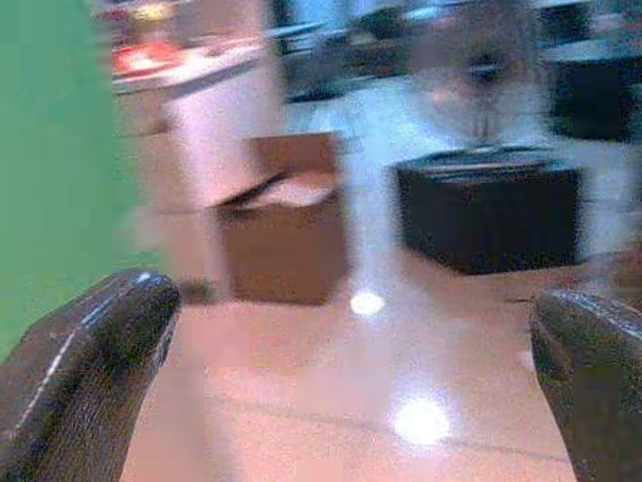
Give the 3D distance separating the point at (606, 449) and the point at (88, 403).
6.9 cm.

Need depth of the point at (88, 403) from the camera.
7.0 cm.

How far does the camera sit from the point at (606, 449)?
8.0 cm.

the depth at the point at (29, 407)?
6.2 cm.

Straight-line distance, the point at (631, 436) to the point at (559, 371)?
1.9 cm.

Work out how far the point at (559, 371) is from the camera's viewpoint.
9.3 cm.

